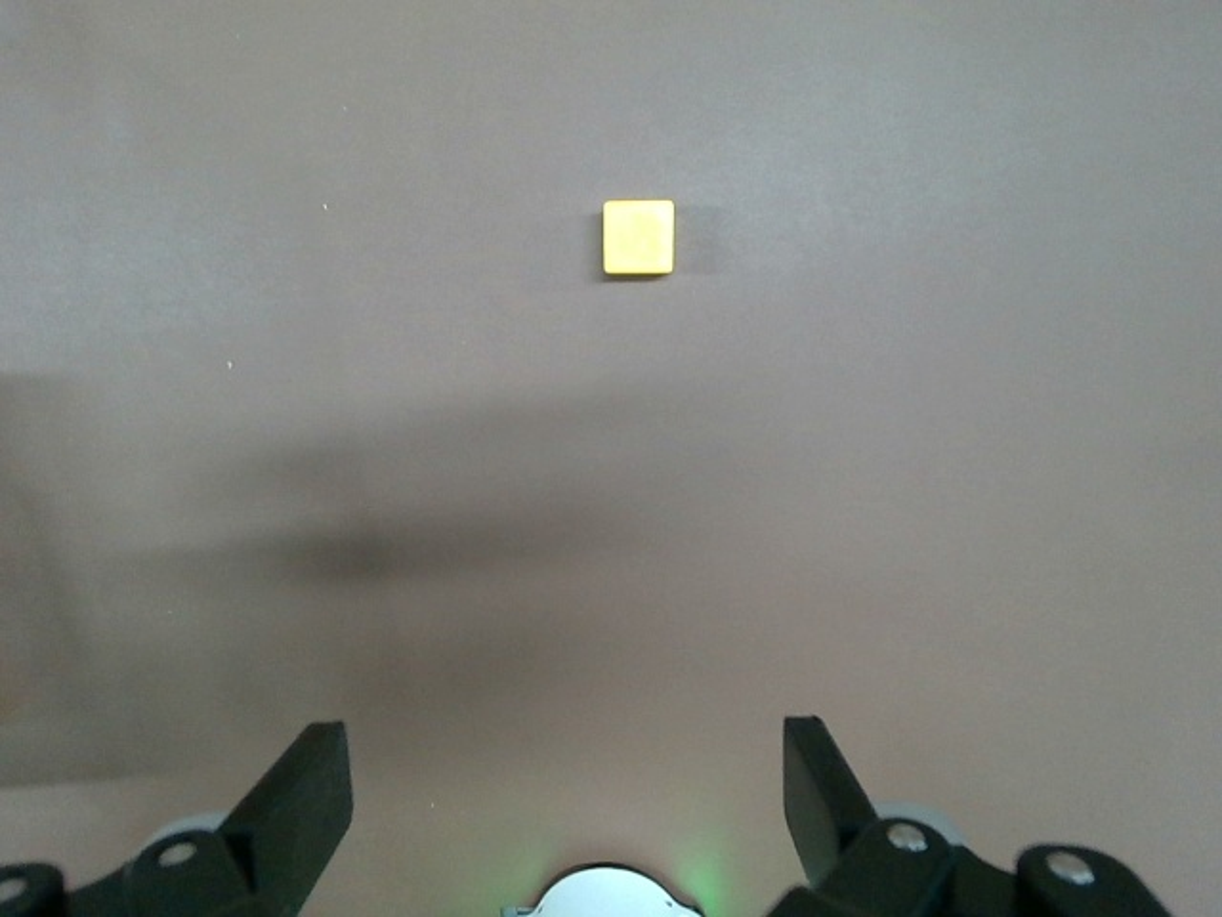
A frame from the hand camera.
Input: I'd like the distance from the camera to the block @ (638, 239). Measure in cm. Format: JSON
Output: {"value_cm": 53.3}
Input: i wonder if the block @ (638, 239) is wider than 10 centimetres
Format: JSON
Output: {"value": false}
